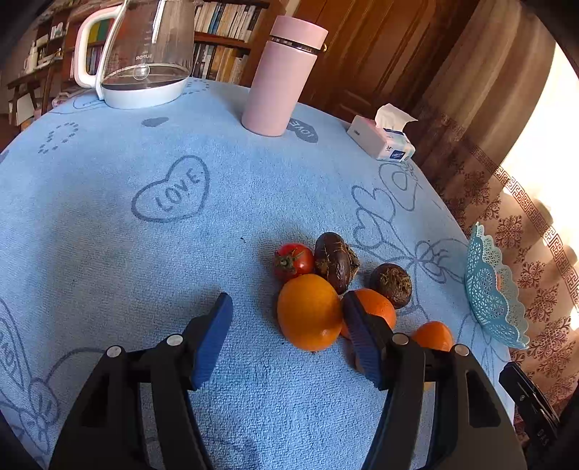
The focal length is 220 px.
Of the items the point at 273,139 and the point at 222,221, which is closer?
the point at 222,221

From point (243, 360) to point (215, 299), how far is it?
38mm

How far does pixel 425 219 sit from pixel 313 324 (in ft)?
0.91

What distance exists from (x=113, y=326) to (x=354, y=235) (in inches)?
7.92

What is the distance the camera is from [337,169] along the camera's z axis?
27.0 centimetres

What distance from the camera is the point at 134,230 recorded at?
0.12m

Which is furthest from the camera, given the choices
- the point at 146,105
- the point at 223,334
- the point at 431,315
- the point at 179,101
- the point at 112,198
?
the point at 179,101

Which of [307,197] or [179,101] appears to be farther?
[179,101]

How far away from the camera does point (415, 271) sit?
0.20 meters

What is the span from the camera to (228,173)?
19.0 centimetres

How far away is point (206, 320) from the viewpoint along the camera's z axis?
8.6 centimetres

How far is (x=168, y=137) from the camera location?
189 millimetres

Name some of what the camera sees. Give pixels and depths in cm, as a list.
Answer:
- big orange [309,312]: 10.6 cm
- tomato [292,260]: 13.2 cm
- counter [144,253]: 11.8 cm

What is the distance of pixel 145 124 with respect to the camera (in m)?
0.19

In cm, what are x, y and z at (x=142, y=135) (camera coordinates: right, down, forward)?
(-15.1, -10.8, 17.7)

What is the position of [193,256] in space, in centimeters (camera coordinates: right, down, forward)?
(-5.9, 1.2, 13.2)

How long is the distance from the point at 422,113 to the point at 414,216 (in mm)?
879

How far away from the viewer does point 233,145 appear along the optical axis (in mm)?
221
